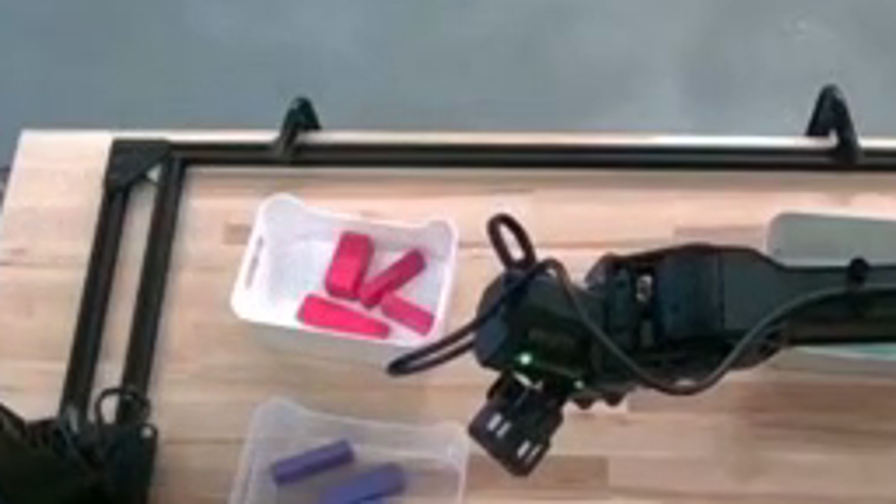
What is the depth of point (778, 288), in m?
0.67
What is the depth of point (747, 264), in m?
0.67
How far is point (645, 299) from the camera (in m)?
0.85
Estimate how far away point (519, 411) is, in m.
0.79
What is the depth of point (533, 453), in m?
0.79
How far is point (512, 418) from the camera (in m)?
0.79
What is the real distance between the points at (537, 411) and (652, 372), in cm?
15.3
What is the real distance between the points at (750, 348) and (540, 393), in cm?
19.4
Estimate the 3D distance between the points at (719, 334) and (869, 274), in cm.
10.1
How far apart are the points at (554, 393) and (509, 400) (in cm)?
4.0
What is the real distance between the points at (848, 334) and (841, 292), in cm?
2.7
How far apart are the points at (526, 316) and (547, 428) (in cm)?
16.0
